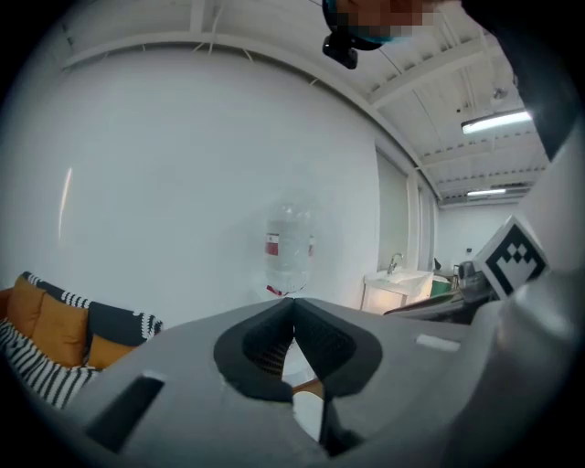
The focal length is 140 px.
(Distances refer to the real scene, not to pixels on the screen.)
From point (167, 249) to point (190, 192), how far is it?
0.33 m

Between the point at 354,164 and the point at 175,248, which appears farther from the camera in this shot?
the point at 354,164

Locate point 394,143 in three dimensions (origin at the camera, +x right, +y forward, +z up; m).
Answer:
(1.819, 1.883, 1.582)

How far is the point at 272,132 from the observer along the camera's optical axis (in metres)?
0.85

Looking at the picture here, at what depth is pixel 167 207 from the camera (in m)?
0.57

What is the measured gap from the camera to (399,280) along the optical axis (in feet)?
4.20

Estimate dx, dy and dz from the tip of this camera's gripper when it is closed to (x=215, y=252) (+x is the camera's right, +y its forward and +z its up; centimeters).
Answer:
(-43.0, 57.9, -6.4)

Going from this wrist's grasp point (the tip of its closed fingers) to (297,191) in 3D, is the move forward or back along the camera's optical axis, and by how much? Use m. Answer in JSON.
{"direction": "forward", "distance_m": 0.620}

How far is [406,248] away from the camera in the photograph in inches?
91.06

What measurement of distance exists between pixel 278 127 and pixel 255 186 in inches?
19.91

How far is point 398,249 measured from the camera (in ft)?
6.80

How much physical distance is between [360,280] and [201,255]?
1353mm

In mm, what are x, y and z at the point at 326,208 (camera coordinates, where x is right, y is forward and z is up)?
(264, 1044, 174)

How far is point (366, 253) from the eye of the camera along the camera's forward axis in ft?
4.23

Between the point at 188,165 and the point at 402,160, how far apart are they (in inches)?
130.97

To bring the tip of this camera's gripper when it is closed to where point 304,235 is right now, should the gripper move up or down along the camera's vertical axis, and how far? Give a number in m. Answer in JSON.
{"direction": "up", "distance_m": 0.034}

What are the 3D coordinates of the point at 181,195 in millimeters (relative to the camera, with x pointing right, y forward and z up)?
(-596, 609, 194)

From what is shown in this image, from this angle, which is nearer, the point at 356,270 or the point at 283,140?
the point at 283,140

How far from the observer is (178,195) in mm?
601

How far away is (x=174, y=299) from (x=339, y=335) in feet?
2.96

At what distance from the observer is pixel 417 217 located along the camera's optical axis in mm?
2342

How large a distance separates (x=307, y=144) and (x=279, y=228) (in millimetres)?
779

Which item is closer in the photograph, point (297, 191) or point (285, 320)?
point (285, 320)

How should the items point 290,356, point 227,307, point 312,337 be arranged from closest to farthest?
point 312,337
point 290,356
point 227,307

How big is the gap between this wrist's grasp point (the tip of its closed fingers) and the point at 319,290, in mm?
995

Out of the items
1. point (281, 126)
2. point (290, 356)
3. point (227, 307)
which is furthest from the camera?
point (281, 126)

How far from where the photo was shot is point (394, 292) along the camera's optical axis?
3.198 ft
